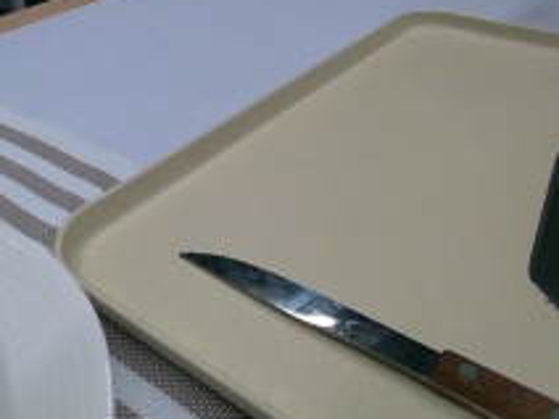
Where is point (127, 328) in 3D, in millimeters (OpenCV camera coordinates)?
(-53, 42, 196)

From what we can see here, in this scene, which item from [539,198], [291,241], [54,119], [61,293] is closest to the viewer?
[61,293]

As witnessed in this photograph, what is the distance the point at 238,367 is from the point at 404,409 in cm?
5.4

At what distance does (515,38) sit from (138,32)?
0.291 m

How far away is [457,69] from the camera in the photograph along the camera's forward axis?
0.401m

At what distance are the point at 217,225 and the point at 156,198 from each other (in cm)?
3.5

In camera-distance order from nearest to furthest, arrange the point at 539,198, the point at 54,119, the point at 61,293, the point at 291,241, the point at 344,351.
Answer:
the point at 61,293, the point at 344,351, the point at 291,241, the point at 539,198, the point at 54,119

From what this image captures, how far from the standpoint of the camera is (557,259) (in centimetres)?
8.8

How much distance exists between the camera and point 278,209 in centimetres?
26.5

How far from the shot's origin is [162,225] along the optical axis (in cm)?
25.1

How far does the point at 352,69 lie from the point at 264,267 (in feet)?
0.683

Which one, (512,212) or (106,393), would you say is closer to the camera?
(106,393)

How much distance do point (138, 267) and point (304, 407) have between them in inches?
3.48

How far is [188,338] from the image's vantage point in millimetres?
201

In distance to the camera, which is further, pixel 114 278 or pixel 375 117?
pixel 375 117

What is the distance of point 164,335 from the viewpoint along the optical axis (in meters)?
0.201

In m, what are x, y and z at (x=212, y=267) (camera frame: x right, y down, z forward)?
(-0.027, 0.023, 0.229)

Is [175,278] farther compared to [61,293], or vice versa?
[175,278]

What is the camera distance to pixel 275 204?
0.878ft

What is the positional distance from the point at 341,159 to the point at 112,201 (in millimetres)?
121

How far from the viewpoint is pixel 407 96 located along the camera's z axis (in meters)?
0.365

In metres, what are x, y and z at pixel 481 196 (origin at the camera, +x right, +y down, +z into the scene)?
(0.094, -0.006, 0.281)

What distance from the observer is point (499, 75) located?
39.8 centimetres
